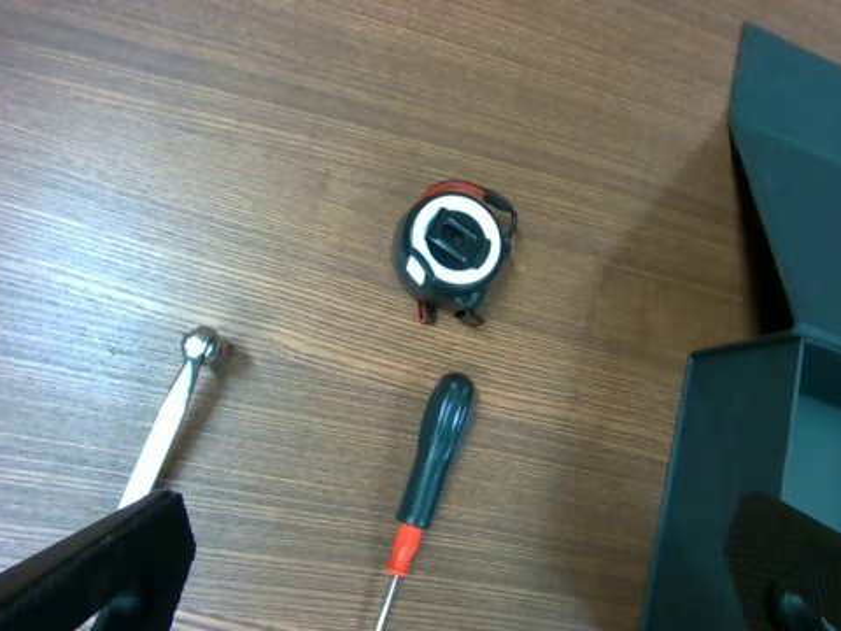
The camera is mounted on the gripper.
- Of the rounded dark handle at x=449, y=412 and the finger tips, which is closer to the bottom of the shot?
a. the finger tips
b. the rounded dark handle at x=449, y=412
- a
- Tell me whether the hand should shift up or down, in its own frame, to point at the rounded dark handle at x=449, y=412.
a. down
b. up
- a
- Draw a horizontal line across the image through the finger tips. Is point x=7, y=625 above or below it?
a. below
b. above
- a
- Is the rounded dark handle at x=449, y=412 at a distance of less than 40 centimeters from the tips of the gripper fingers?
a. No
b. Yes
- b
